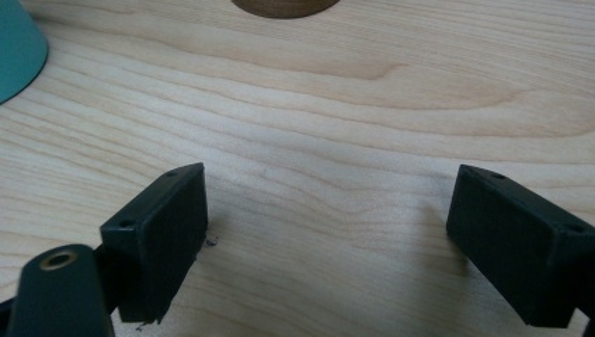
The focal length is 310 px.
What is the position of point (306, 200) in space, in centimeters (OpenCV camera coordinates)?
(0.3, 1.1, 10.5)

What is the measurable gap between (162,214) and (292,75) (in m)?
0.088

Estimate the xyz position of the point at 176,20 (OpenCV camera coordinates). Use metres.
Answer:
(-0.060, -0.073, 0.150)

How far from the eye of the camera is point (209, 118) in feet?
0.400

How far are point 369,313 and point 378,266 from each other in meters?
0.014

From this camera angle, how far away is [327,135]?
117 millimetres

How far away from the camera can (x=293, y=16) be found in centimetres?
14.9

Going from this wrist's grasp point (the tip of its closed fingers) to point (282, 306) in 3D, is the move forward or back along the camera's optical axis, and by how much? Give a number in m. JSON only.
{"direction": "back", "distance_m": 0.023}

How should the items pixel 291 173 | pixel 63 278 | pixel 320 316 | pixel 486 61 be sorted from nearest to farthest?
pixel 63 278 → pixel 320 316 → pixel 291 173 → pixel 486 61

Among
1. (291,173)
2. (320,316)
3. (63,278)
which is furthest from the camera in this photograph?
(291,173)

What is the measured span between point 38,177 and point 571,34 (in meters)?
0.235

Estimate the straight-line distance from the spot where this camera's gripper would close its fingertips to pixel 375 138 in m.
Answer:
0.028

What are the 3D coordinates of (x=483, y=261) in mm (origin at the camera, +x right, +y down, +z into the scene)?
(47, 23, 76)

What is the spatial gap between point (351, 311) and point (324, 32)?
12.0cm

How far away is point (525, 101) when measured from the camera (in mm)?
124

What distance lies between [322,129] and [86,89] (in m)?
0.102

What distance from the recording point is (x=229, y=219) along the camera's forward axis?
10.2cm

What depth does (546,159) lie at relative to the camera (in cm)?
11.2

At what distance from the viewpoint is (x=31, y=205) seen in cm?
10.5

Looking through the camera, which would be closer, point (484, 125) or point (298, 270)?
point (298, 270)

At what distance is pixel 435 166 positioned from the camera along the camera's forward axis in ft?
0.363

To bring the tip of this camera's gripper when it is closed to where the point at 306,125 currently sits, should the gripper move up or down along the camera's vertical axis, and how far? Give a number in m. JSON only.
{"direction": "up", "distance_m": 0.023}

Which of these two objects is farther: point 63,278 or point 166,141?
point 166,141

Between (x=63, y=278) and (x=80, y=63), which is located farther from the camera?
(x=80, y=63)

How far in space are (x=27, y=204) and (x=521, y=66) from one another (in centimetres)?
20.3

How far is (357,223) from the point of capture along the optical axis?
10.1 centimetres

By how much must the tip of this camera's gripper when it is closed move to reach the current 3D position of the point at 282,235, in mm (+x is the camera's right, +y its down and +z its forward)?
(-13, 15, -13)
